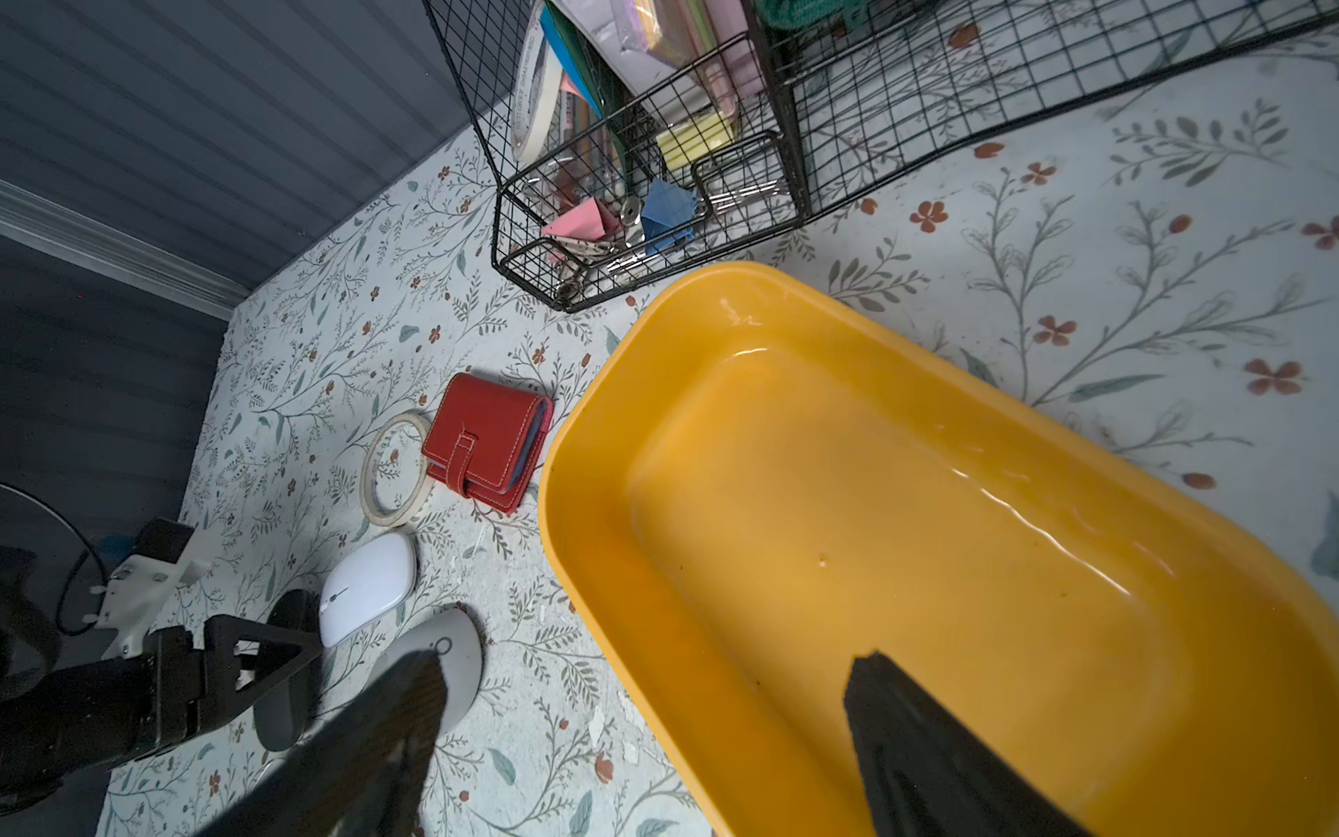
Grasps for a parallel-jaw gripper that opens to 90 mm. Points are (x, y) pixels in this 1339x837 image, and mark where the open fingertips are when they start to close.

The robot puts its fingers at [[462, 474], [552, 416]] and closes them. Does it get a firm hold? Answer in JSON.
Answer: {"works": false, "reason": "finger_hits_object"}

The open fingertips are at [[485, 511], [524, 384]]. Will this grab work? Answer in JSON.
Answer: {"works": true}

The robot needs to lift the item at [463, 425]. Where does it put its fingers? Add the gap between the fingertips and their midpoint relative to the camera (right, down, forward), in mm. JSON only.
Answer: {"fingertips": [[465, 503], [508, 382]], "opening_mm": 90, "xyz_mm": [-122, 23, 355]}

